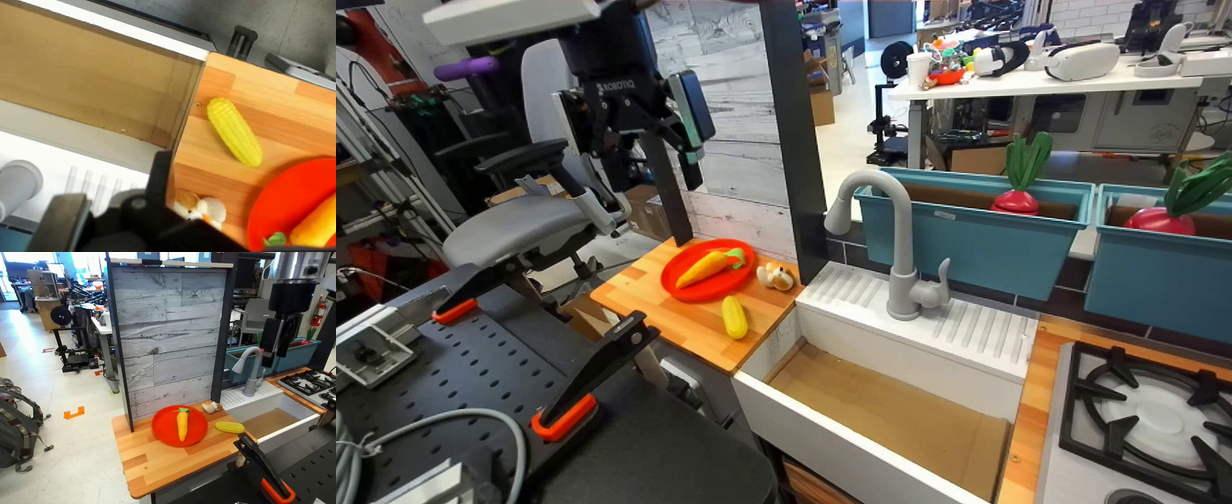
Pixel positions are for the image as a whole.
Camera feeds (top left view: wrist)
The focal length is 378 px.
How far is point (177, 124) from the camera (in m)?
0.524
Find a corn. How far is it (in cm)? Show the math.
Position in the image: (235, 132)
Opposite edges: (222, 141), (247, 123)
Apparent span = √((247 - 222)² + (141 - 123)²) = 31 px
Real span ≈ 3.4 cm
Depth = focal length × real span / apparent span = 378 × 3.4 / 31 = 41.5 cm
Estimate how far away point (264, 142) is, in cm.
44.9
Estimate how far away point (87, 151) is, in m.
0.458
